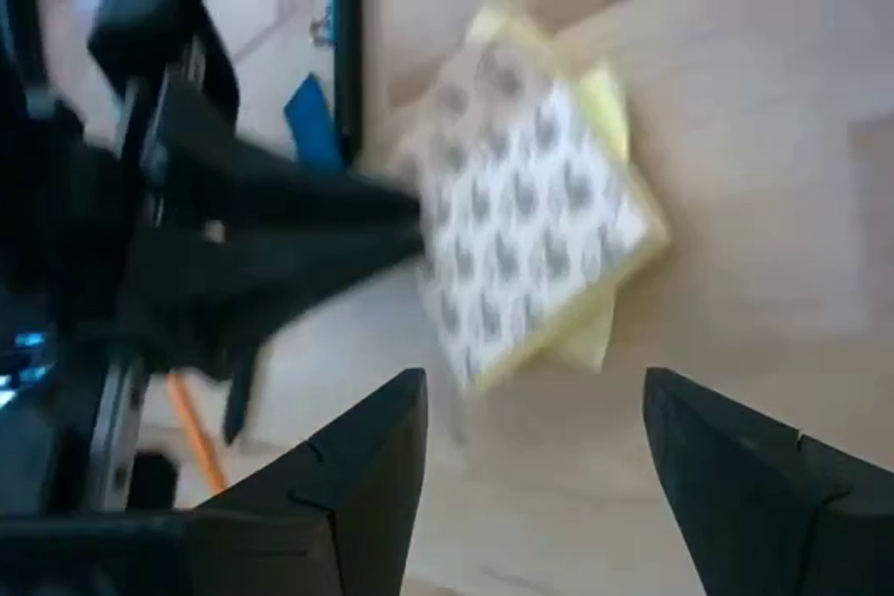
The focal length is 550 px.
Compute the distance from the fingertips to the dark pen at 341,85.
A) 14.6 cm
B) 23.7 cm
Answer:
A
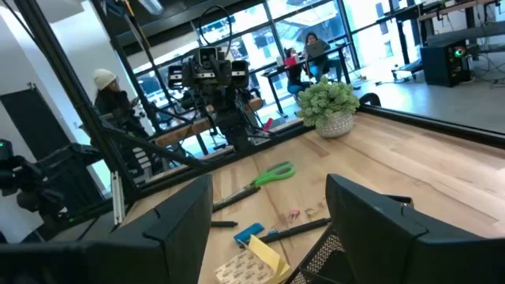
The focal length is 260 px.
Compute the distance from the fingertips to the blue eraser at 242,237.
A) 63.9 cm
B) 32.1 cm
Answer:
B
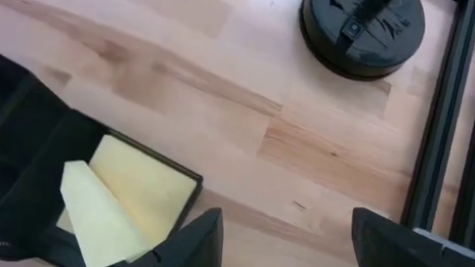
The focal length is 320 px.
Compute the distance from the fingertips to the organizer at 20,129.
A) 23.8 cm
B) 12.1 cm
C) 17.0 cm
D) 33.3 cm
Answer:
C
